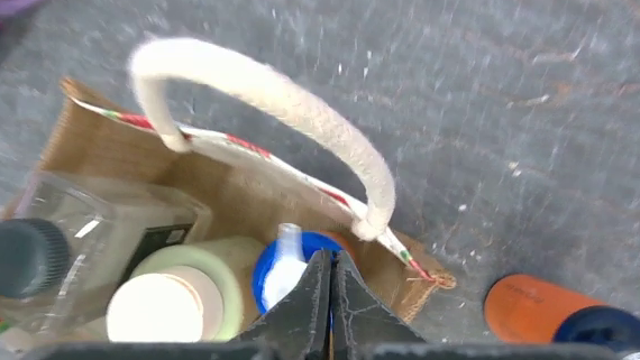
The axial distance from the jaws to the dark cap near (24, 258) is 2.3 cm.
The side-to-side move that centers the gripper on the dark cap near (24, 258) is 13.3 cm left.
